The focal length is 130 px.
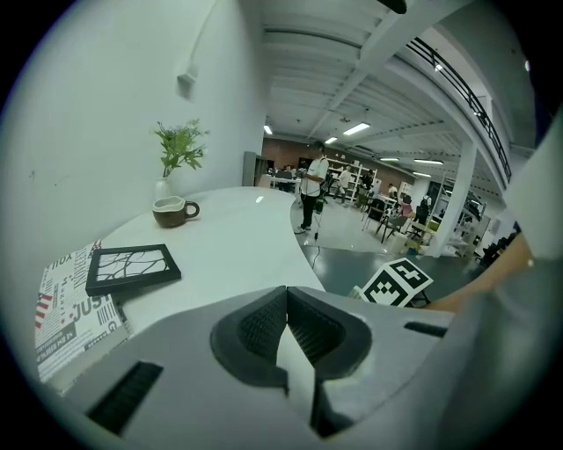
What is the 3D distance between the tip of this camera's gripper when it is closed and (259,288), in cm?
11.7

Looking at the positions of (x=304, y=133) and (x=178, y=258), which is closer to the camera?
(x=178, y=258)

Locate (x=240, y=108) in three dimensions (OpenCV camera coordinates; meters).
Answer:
(-0.336, -0.912, 0.835)

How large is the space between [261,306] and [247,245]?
0.791 ft

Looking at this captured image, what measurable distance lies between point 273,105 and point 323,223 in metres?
2.604

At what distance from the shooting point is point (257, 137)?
1.449 m

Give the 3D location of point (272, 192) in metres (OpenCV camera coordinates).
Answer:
(-0.069, -0.203, 0.851)

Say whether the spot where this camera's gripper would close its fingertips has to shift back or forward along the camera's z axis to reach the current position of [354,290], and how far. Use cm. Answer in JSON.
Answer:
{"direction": "forward", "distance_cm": 19.1}

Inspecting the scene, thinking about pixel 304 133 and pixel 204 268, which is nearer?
pixel 204 268

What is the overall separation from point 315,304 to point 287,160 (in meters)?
4.193

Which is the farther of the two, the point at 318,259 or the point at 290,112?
the point at 290,112

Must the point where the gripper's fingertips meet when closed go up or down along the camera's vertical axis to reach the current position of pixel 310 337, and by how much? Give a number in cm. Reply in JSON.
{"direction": "down", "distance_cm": 2.6}

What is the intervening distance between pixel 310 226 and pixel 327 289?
132.5 centimetres

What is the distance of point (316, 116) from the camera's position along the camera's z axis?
2.391 metres

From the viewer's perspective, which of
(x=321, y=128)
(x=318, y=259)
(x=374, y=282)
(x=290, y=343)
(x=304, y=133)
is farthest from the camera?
(x=304, y=133)

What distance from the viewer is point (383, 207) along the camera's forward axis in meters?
2.083

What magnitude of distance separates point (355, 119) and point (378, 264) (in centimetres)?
273.6

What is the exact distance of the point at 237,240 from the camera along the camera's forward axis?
1.033 ft

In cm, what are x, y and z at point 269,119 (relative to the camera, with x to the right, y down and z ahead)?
(-34.2, -266.4, 291.3)

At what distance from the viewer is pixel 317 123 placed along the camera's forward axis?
2.704m

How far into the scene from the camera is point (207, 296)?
169 mm

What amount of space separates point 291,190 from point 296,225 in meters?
1.752

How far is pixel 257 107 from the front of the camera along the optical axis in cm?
116.1

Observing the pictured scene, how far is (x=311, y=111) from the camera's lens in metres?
2.212

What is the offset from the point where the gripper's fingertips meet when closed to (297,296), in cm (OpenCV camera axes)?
(0.3, 0.0, -2.1)

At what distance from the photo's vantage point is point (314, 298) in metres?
0.081

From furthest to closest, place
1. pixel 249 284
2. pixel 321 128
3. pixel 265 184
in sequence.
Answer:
pixel 321 128, pixel 265 184, pixel 249 284
